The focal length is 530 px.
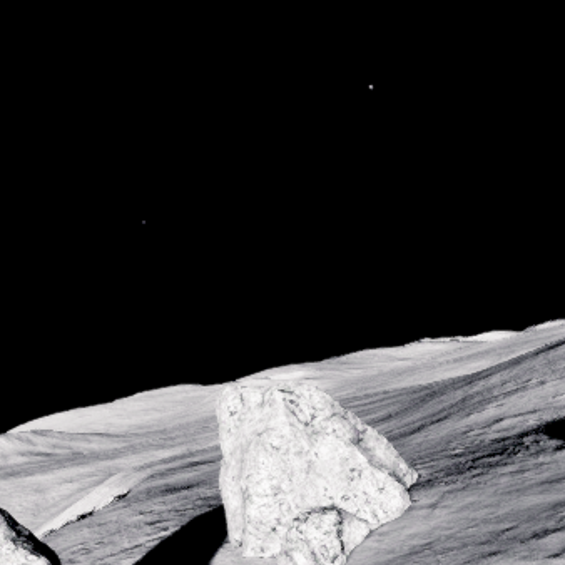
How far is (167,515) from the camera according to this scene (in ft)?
112

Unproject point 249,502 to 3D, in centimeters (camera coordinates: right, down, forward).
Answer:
(-103, 698, 1573)

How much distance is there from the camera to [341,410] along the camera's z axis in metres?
18.7

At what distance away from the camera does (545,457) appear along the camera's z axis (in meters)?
18.0

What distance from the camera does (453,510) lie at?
15356 millimetres

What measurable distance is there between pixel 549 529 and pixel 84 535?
35918mm

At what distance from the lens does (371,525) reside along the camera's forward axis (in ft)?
50.8

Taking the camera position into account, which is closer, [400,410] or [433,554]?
[433,554]

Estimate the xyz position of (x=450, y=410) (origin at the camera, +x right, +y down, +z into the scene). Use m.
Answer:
(12.56, 9.98, 39.59)

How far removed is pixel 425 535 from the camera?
14322mm

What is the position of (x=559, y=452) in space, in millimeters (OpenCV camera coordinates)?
(9529, 6022, 18102)

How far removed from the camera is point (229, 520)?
62.4ft

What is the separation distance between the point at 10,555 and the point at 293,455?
8.35 m

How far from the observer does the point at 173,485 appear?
176ft

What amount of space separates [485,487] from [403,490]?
8.86 feet

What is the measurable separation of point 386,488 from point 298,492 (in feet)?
9.23

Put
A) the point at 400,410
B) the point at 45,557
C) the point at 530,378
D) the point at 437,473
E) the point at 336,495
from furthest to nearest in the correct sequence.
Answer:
the point at 400,410 > the point at 530,378 > the point at 437,473 > the point at 336,495 > the point at 45,557

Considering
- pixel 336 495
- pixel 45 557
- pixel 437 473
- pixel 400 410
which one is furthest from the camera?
pixel 400 410

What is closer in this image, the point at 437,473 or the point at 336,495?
the point at 336,495

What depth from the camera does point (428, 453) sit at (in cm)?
2533

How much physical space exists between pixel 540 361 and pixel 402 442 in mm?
20520

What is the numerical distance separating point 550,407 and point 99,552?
26.9 m

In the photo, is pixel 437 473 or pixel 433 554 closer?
pixel 433 554
